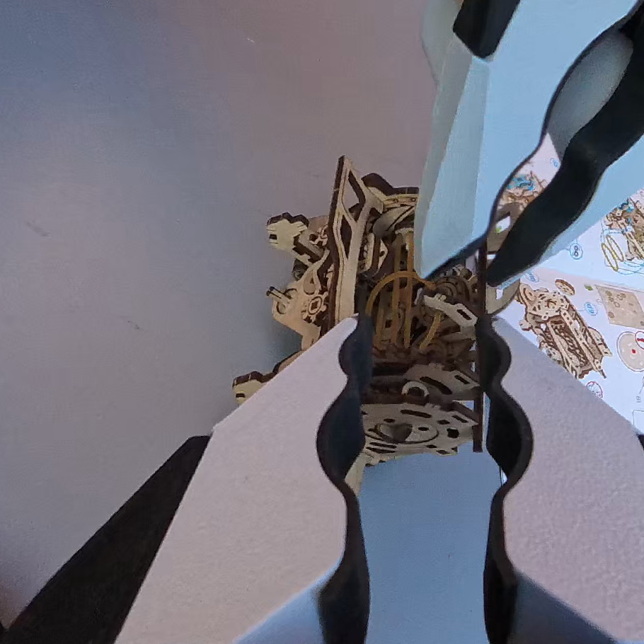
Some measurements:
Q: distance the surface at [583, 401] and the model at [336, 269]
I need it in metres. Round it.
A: 0.09 m.
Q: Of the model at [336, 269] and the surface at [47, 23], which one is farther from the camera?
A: The surface at [47, 23].
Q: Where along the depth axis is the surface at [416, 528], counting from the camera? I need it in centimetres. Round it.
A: 20 cm.
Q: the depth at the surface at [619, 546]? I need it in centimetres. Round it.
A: 7 cm.
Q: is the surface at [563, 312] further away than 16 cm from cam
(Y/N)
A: Y.
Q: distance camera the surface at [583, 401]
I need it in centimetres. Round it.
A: 9 cm.
